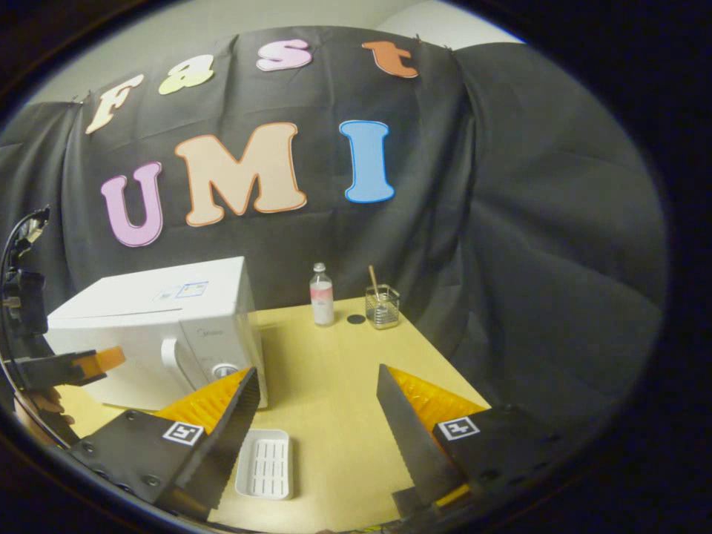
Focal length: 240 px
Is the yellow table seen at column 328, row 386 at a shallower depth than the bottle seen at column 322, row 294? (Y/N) Y.
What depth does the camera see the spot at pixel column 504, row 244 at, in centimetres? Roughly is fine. Around 66 cm.
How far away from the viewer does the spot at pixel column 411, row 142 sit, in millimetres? Around 644 mm.
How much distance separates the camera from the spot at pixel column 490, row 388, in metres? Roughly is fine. Around 0.73 m.
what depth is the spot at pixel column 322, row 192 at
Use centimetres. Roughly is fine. Around 64 cm.
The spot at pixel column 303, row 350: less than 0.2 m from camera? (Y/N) N.
